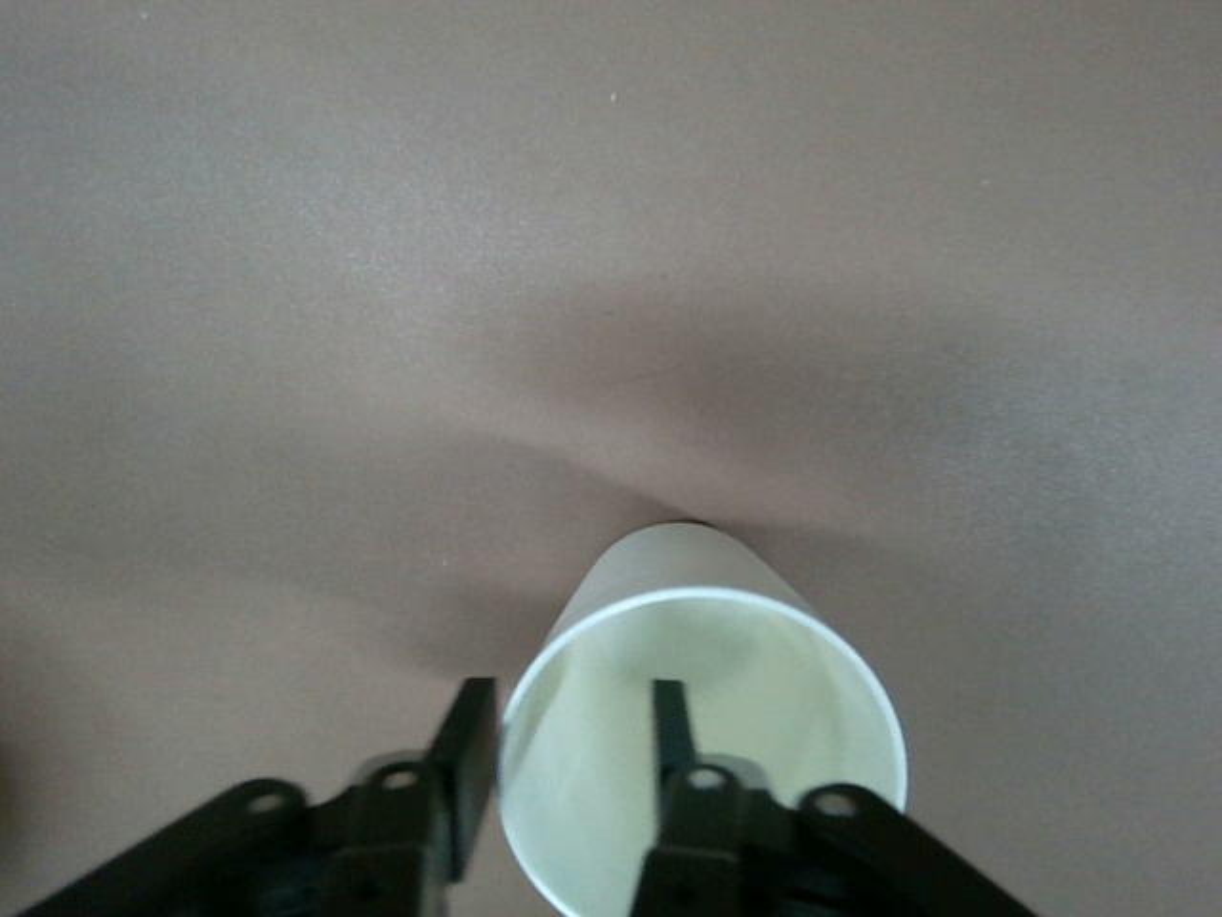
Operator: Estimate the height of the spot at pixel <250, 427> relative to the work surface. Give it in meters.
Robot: Roughly 0.000 m
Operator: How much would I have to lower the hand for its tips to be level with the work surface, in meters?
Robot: Roughly 0.056 m
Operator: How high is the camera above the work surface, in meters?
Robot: Roughly 0.205 m
